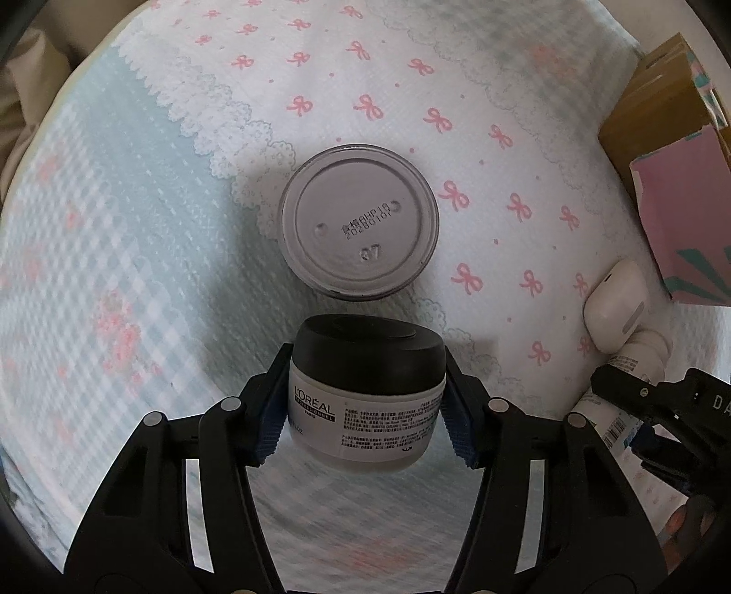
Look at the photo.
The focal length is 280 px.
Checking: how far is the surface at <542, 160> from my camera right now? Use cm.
about 12.4 centimetres
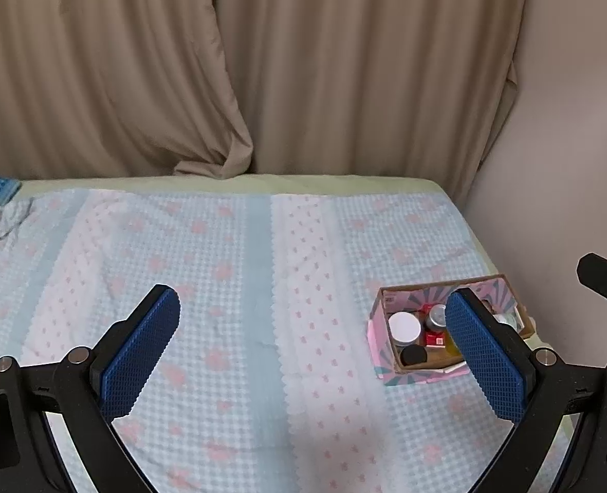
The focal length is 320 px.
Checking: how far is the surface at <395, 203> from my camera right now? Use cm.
about 91.1 centimetres
